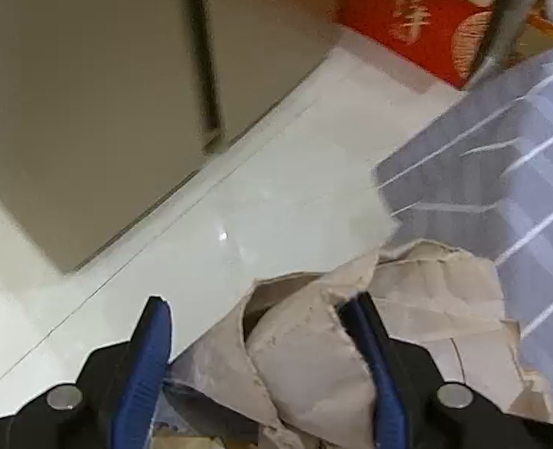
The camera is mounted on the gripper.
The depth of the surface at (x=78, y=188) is 77.2 centimetres.
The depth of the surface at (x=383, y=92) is 119.5 centimetres.
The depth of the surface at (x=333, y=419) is 9.6 centimetres.
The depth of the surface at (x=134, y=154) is 84.0 centimetres.
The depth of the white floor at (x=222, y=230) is 99.4 centimetres.
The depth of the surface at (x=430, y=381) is 8.6 centimetres.
